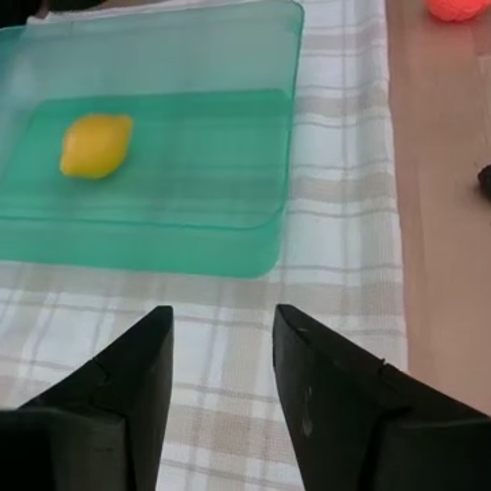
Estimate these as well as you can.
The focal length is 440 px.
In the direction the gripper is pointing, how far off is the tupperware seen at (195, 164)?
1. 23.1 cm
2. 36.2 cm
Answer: 1
